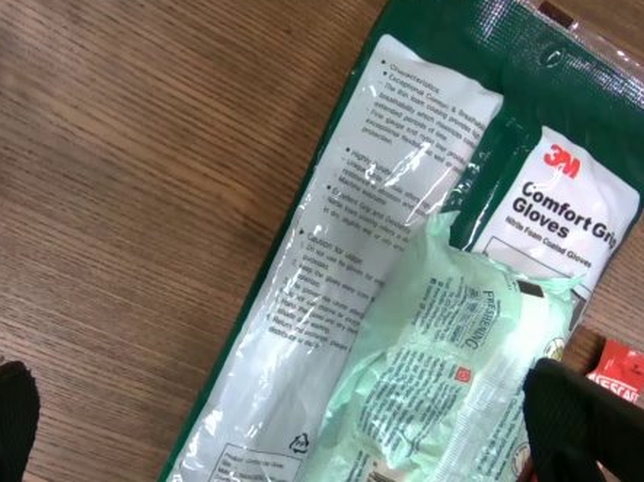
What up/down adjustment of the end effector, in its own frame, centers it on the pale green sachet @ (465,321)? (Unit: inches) 0.8 inches down
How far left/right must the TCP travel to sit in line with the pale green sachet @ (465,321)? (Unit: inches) 2.3 inches to the right
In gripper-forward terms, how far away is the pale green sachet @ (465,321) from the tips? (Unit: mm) 49 millimeters
